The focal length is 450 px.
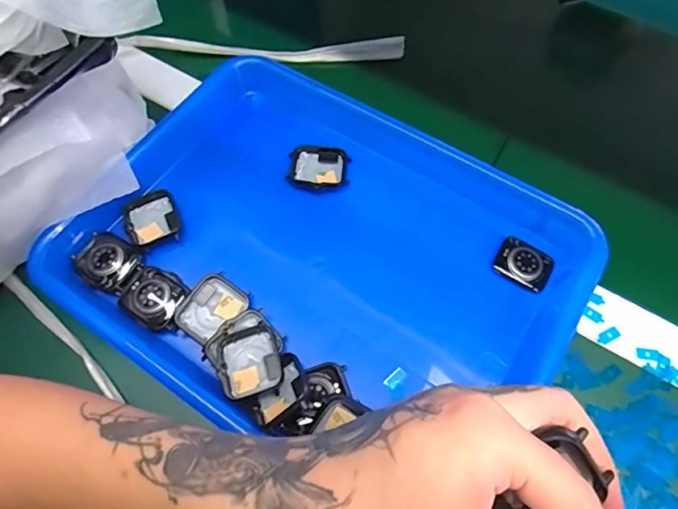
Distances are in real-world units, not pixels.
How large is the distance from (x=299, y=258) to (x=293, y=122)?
0.135 m

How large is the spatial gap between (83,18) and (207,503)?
248mm

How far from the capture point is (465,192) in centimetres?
33.7

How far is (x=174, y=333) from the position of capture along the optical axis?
30.5 cm

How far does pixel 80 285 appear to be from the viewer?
0.319 meters

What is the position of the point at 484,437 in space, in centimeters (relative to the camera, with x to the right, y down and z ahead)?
(4.7, 5.9, 14.6)

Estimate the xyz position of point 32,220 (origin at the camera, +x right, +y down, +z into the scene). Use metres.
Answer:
(-0.207, -0.023, 0.308)

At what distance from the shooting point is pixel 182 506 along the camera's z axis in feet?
0.518

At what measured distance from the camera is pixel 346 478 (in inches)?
5.86

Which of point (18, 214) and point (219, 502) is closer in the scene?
point (219, 502)

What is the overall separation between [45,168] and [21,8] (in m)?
0.101

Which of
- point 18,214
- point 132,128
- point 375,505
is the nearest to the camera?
point 375,505

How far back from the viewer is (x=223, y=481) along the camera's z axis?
0.158m

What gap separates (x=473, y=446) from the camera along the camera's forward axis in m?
0.146

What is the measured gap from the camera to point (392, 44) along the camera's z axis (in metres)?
0.419

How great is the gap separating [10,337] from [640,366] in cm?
42.4

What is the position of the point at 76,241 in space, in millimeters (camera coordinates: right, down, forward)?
(-189, -10, 327)

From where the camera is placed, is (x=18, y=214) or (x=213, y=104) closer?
(x=18, y=214)

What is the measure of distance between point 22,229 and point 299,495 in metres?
0.271

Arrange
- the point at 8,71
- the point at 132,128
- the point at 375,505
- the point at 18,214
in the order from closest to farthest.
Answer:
the point at 375,505
the point at 8,71
the point at 18,214
the point at 132,128

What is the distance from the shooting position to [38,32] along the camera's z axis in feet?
0.828

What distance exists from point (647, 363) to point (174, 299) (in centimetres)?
31.8

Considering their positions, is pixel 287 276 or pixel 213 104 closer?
pixel 287 276
